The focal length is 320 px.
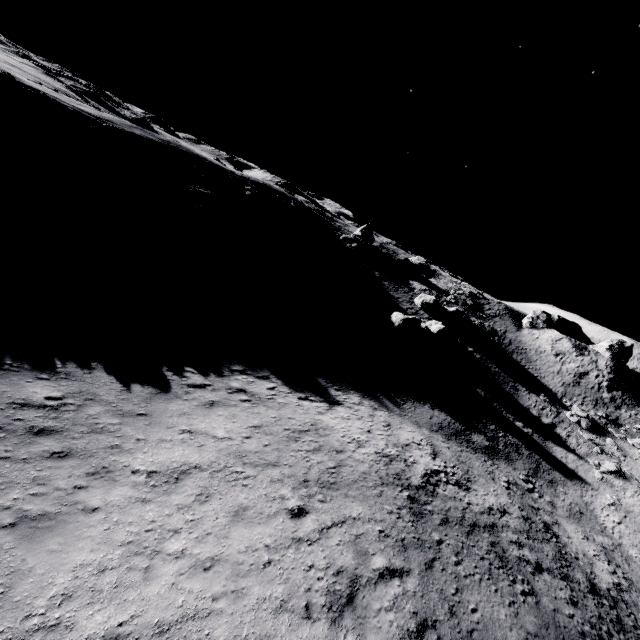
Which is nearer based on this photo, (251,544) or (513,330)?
(251,544)

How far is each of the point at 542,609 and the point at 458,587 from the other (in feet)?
14.2

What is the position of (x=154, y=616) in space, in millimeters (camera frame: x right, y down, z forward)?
(-3546, 6352, 6855)

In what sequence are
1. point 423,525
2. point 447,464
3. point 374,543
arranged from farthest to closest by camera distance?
point 447,464 > point 423,525 > point 374,543

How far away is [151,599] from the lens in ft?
23.2

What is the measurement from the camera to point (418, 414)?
77.8 feet

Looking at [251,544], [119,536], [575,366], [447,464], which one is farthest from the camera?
[575,366]

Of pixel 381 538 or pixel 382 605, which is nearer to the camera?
pixel 382 605

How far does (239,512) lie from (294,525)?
184 cm

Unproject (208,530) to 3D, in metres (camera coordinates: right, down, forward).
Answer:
(-3.12, 5.89, 8.95)

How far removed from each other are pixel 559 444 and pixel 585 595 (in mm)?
17700

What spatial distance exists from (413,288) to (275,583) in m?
41.3

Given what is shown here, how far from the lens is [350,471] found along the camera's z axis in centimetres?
1397

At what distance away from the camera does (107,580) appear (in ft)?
23.2

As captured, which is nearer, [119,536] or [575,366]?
[119,536]

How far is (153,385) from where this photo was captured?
1312 centimetres

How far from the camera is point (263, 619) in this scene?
762 cm

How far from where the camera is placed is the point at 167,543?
27.0ft

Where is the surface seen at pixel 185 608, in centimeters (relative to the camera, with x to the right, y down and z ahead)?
(-302, 648, 718)

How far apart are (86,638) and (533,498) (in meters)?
24.8

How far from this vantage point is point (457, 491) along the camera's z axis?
1684cm

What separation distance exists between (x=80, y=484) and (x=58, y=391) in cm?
374

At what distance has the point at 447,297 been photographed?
4538cm
